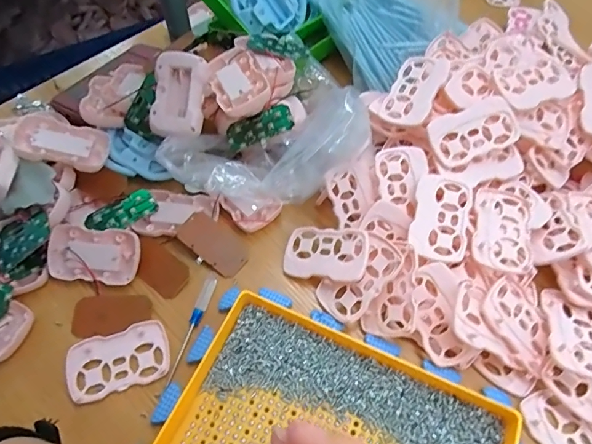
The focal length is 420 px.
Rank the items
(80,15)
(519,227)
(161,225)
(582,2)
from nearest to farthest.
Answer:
1. (519,227)
2. (161,225)
3. (582,2)
4. (80,15)

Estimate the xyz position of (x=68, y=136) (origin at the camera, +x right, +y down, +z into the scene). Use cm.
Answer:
(-24.0, -9.0, 43.9)

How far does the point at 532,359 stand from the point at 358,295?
159 mm

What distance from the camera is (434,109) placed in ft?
1.463

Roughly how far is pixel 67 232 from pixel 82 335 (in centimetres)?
10.3

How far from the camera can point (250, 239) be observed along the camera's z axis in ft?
1.472

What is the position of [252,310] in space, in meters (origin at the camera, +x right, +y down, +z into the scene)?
(-0.040, 0.080, 0.376)

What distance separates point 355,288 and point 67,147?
0.334 metres

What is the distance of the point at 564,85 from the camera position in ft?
1.483

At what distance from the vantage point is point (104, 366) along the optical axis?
37.4cm

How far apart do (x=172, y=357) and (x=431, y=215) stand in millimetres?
278

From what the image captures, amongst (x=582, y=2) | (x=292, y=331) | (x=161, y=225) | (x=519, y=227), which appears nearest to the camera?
(x=292, y=331)

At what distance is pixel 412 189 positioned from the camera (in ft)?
1.398

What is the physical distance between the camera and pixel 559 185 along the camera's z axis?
44.1cm

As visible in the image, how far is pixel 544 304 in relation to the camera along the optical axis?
0.391m

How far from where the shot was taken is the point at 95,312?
39.9 centimetres

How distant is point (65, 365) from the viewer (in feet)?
1.221

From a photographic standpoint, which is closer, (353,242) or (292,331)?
(292,331)

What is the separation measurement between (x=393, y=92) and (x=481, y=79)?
0.320 ft

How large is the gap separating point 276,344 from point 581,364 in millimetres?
257

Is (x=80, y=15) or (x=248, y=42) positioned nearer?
(x=248, y=42)

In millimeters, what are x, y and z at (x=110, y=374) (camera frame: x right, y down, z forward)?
(-166, 137, 372)

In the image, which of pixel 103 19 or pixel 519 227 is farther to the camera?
pixel 103 19
